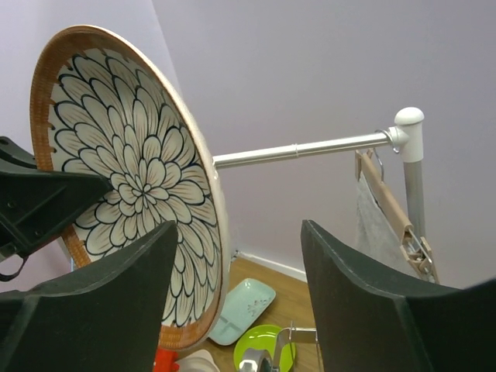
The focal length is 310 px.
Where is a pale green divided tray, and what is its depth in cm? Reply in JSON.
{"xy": [252, 296], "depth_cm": 90.9}
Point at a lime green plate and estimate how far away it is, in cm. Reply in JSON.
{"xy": [260, 337], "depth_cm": 78.1}
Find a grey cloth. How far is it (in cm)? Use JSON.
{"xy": [376, 239], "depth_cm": 47.1}
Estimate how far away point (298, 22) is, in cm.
59.2
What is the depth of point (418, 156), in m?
0.364
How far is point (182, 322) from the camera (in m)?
0.195
